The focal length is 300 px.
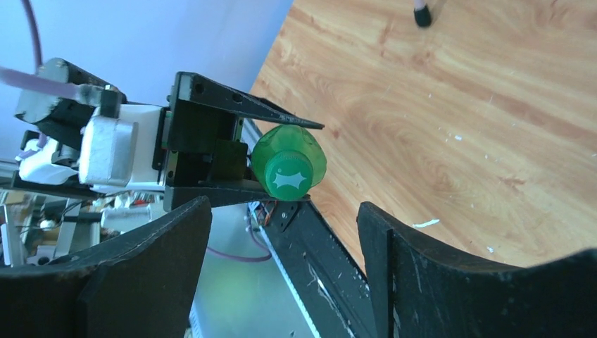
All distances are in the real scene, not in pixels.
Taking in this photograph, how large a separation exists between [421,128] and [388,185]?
0.278ft

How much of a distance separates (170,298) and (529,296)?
100mm

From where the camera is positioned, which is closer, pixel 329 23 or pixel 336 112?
pixel 336 112

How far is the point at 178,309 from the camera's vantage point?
0.11 metres

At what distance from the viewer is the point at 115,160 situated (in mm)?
181

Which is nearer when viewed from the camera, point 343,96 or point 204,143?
point 204,143

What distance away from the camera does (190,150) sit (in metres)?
0.25

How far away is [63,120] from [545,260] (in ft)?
1.38

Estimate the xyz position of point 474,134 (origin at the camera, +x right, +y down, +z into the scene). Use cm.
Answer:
(19.9, -3.7, 33.3)

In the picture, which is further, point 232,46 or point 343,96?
point 232,46

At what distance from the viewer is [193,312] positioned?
0.78m

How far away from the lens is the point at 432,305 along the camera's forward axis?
0.07 meters

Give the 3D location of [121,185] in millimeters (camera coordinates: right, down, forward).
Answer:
(-107, 11, 185)

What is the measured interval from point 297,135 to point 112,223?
0.97 meters

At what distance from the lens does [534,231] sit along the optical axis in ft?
0.91

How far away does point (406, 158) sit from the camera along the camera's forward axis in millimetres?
393

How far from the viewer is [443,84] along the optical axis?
372mm

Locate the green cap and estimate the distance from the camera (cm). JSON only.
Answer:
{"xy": [288, 177], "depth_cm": 18.6}
